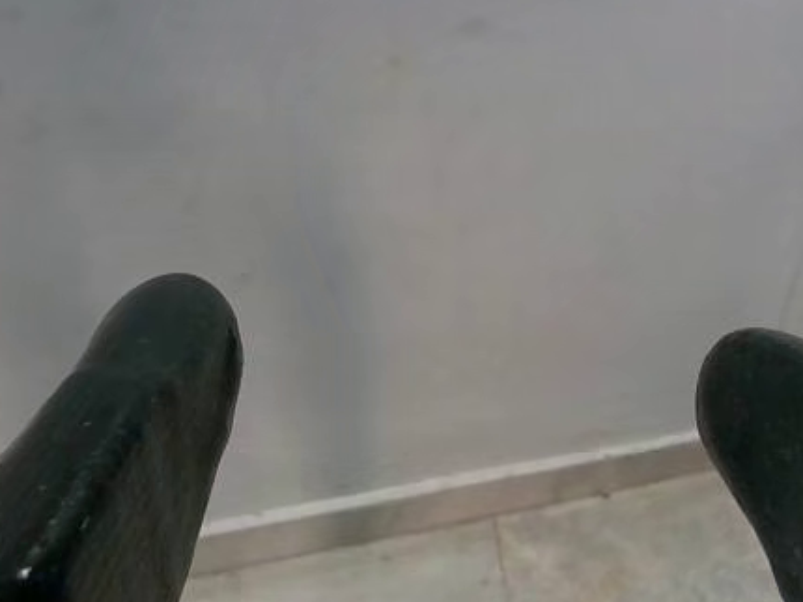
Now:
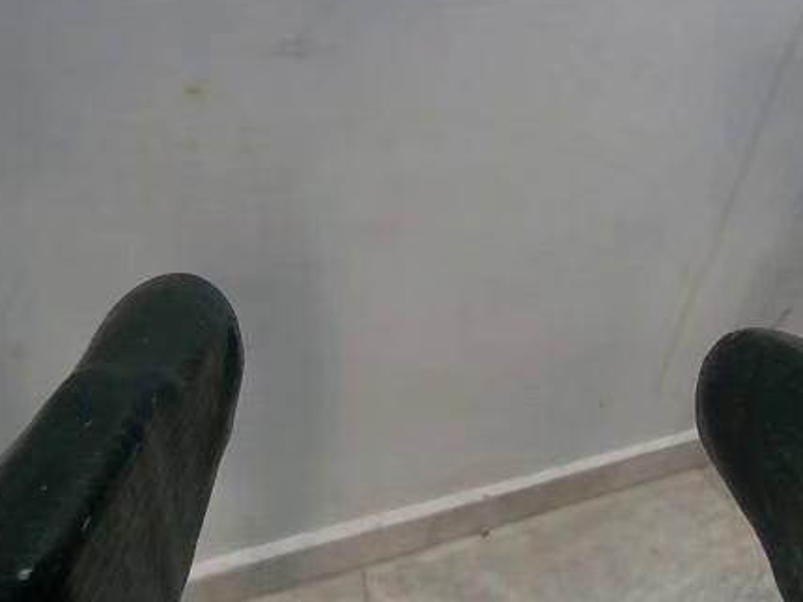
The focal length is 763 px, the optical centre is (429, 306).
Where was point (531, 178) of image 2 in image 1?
[654, 144]
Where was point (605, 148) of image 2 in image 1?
[720, 119]
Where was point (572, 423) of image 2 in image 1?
[688, 389]
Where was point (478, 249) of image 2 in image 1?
[608, 208]
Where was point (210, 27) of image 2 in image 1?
[407, 9]
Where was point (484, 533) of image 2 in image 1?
[605, 495]
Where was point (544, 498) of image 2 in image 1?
[661, 465]
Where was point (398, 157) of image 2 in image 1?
[544, 122]
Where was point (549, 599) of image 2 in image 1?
[668, 554]
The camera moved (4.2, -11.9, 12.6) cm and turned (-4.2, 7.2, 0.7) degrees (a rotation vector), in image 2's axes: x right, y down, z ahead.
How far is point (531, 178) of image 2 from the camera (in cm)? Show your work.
Match in image 1: (654, 144)
Lens distortion: small
With the camera's turn undone = (654, 144) rotated by (4.2, -7.2, -0.7) degrees = (554, 88)
Parallax in y = 88 - 178 = -90 px
Pixels from centre = 88 - 306 = -218 px
Depth = (focal length * move down - pixels from centre * move ahead) / parallax = (763 * (-11.9) - (-218) * 12.6) / (-90) = (-9079.7 - (-2746.8)) / (-90) = -6332.9 / (-90) = 70.4 cm
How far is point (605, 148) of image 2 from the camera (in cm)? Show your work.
Match in image 1: (720, 119)
Lens distortion: small
With the camera's turn undone = (720, 119) rotated by (4.2, -7.2, -0.7) degrees = (617, 64)
Parallax in y = 64 - 148 = -84 px
Pixels from centre = 64 - 306 = -242 px
Depth = (focal length * move down - pixels from centre * move ahead) / parallax = (763 * (-11.9) - (-242) * 12.6) / (-84) = (-9079.7 - (-3049.2)) / (-84) = -6030.5 / (-84) = 71.8 cm
